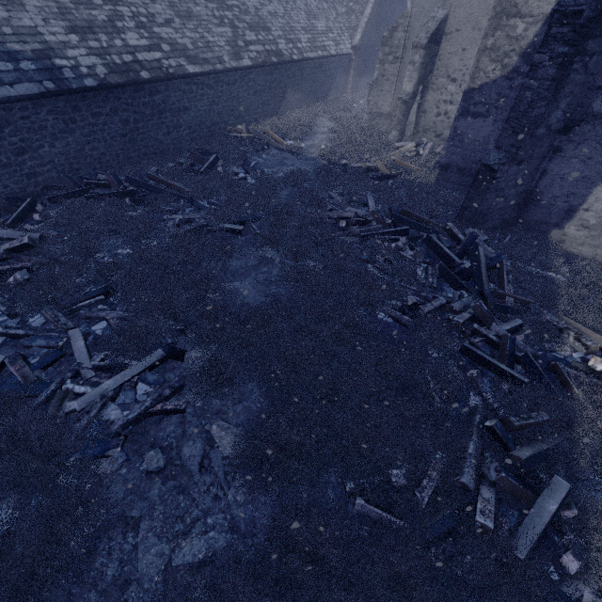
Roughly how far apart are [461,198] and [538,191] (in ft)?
8.16

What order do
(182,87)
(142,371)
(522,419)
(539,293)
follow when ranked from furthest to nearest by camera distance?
(182,87) → (539,293) → (142,371) → (522,419)

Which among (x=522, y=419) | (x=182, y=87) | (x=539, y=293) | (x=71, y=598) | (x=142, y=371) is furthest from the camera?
(x=182, y=87)

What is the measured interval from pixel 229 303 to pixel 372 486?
4296mm

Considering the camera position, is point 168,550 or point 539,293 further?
point 539,293

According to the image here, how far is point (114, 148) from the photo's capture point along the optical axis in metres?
10.7

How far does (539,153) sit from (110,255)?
1119 cm

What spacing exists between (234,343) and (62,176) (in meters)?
8.90

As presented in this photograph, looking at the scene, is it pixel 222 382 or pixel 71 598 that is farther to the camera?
pixel 222 382

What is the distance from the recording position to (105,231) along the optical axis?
8.11 meters

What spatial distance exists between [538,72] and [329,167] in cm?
659

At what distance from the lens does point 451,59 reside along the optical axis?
12.5m

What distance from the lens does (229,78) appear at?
1377 centimetres

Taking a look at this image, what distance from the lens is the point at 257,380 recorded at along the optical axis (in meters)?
5.27

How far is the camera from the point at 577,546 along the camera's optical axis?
138 inches

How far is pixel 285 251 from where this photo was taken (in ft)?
25.8

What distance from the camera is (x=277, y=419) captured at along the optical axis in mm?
4402

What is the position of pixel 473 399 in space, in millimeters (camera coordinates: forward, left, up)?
(4828, -2769, -1577)

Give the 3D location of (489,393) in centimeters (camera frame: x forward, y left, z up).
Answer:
(518, -324, -159)

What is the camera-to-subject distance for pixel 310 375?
5.05m

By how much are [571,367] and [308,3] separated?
25.4 meters

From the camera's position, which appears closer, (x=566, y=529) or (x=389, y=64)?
(x=566, y=529)

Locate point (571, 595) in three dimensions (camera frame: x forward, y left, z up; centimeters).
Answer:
(337, -302, -330)
